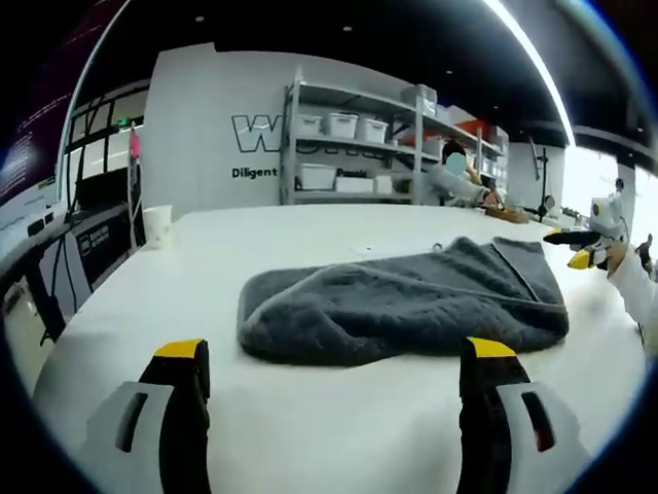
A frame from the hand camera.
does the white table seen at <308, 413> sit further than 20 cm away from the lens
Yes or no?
No
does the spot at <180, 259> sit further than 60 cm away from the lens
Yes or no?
No
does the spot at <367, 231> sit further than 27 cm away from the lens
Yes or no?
Yes
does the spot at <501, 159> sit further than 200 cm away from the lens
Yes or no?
Yes
